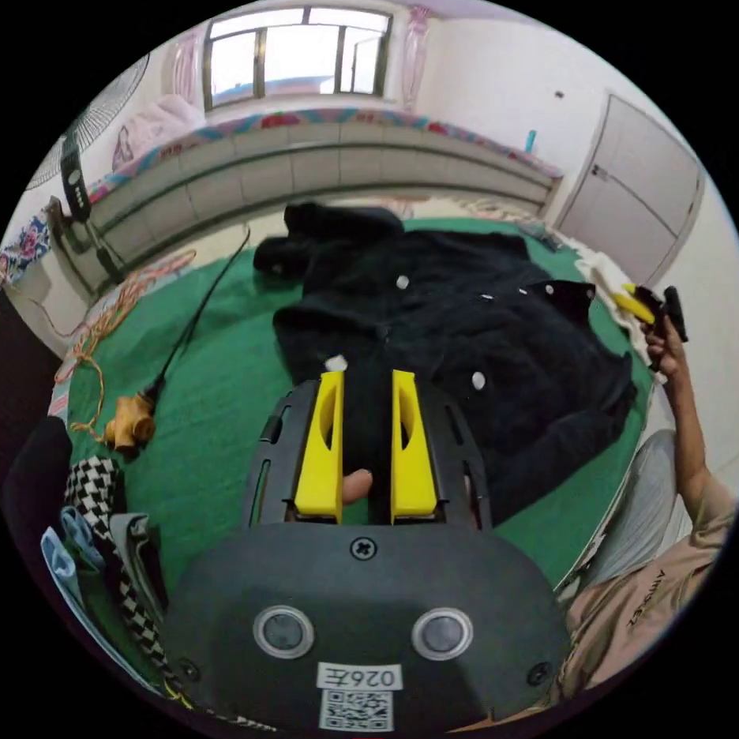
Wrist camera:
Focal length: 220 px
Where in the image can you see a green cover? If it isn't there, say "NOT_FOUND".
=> <217, 388>
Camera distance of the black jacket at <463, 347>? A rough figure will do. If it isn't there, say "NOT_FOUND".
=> approximately 0.27 m
